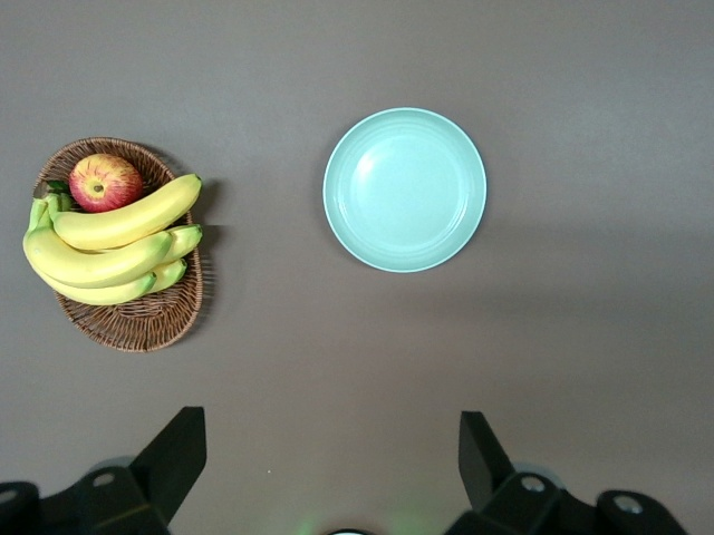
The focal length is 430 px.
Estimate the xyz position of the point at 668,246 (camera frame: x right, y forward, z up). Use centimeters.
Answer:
(39.9, 55.4, 3.3)

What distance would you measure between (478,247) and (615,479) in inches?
16.21

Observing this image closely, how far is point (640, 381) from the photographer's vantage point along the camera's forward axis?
59.7 cm

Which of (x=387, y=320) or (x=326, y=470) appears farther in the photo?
(x=326, y=470)

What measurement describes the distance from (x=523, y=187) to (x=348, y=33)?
0.285 meters

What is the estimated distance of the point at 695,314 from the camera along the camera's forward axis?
573 millimetres

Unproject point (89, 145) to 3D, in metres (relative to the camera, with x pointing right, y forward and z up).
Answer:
(-0.330, 0.522, 0.155)

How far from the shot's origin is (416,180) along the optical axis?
54.3cm

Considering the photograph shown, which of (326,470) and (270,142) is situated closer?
(270,142)

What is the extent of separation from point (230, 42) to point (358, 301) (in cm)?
35.9

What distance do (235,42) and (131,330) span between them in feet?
1.314

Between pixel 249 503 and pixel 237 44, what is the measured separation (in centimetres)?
65.5

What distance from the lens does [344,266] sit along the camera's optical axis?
57.6cm

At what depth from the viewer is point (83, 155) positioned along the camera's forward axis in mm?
527

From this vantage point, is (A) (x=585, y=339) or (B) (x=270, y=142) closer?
(B) (x=270, y=142)

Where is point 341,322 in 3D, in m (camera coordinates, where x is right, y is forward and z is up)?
(-0.026, 0.594, -0.069)

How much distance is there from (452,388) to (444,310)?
117 millimetres

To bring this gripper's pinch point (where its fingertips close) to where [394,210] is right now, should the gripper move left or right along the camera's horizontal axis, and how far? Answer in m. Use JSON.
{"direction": "right", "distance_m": 0.053}

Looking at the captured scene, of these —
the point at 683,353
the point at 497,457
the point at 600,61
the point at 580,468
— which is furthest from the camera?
the point at 580,468

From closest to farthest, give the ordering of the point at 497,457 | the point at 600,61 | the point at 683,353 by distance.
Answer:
the point at 497,457 < the point at 600,61 < the point at 683,353

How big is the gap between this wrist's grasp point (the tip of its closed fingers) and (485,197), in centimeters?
42.1

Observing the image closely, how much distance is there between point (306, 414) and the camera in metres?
0.629

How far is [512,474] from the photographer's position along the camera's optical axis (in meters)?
0.113

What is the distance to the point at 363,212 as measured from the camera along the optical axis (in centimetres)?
55.4

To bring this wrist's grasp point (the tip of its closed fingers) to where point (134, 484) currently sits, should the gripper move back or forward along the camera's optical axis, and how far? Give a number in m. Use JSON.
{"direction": "back", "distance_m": 0.062}

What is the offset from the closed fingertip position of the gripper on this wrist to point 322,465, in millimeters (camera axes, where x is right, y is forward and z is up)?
(-46, 483, -228)

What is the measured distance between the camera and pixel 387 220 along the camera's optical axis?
0.554 meters
